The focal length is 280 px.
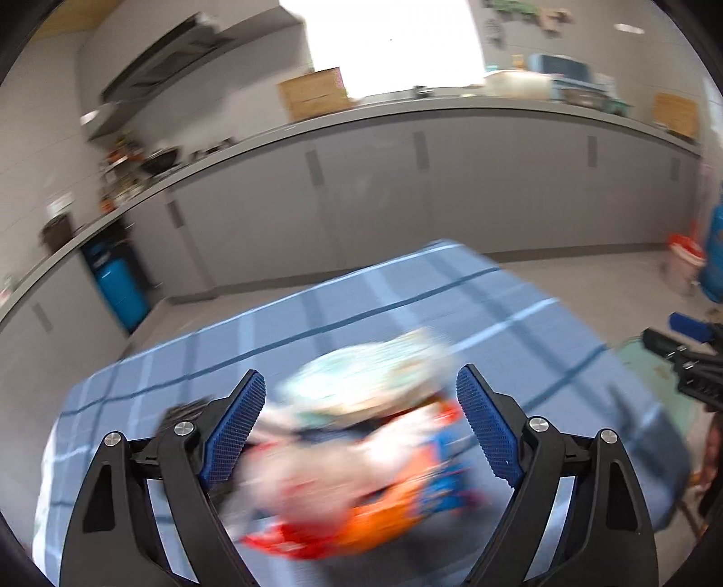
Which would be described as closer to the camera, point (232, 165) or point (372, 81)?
point (232, 165)

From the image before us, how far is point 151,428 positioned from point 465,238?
1.248m

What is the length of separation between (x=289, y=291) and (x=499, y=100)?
1.299m

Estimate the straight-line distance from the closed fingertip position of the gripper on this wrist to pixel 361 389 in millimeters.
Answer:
93

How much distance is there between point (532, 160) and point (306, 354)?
116.0 centimetres

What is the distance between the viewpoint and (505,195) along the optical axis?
1012 millimetres

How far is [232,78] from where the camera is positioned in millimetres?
1205

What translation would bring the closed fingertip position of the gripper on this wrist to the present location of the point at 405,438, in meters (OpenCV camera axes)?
(0.034, 0.069, 0.053)

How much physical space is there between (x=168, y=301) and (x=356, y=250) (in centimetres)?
135.7

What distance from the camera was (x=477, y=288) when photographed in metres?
0.368

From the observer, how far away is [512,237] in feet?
3.691

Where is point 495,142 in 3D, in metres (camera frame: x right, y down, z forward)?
(0.542, -0.606, 0.885)

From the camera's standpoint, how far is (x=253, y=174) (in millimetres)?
1069

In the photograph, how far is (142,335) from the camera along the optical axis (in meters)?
1.349

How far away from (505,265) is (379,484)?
127.3 cm

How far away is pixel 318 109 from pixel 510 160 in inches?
38.61

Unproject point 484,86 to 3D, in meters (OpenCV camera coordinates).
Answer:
(0.598, -1.002, 0.946)

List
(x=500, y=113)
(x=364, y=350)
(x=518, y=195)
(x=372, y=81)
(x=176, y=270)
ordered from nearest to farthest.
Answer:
1. (x=364, y=350)
2. (x=500, y=113)
3. (x=518, y=195)
4. (x=372, y=81)
5. (x=176, y=270)

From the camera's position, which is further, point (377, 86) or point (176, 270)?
point (176, 270)

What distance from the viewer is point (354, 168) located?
1029 mm

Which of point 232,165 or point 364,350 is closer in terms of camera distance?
point 364,350

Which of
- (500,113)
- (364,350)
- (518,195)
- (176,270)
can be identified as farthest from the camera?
(176,270)

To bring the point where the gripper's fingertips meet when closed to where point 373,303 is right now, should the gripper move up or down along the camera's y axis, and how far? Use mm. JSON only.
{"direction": "up", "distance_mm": 26}

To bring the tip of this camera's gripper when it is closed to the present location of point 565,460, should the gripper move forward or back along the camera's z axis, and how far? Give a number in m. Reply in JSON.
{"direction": "back", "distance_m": 0.078}

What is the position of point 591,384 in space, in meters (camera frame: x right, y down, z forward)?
(0.239, 0.090, 0.202)

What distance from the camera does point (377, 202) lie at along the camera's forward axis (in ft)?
3.638

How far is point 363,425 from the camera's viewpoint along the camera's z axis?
231 mm
